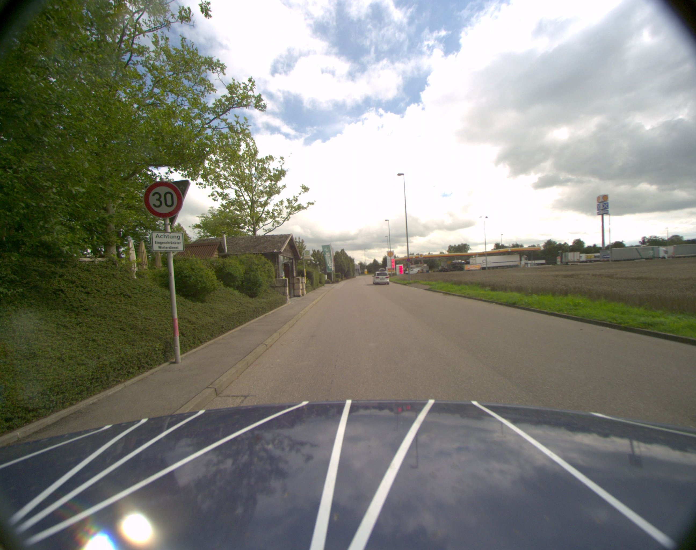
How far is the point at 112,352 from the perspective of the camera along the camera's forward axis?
343 centimetres

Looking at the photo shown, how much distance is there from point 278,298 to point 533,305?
33.0ft

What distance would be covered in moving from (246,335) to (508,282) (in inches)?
524

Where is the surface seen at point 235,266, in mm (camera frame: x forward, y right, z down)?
(8423, -3923, -381)

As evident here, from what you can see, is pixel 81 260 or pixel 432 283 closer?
pixel 81 260

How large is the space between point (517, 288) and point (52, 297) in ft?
49.5

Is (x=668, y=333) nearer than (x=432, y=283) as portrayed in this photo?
Yes

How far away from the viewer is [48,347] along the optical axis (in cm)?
304

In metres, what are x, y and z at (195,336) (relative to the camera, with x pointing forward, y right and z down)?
(4.77, -3.00, 1.14)

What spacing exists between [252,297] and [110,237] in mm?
4407

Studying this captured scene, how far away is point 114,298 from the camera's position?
14.6 feet

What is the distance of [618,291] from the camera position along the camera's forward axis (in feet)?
27.3

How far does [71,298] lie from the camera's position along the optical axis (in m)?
3.93

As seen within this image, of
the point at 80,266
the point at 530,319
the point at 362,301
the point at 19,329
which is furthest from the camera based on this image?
the point at 362,301

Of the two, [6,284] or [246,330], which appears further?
[246,330]

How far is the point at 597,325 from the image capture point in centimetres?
625

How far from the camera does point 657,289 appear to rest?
8.03 meters

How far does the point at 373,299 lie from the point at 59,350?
40.9ft

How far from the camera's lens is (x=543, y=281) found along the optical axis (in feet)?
42.7

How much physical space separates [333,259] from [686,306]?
40.7 meters

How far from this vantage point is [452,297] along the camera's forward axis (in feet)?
45.6

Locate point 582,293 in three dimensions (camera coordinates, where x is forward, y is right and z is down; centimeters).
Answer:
(866, 825, 57)

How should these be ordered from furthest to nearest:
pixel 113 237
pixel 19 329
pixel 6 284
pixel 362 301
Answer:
pixel 362 301
pixel 113 237
pixel 6 284
pixel 19 329
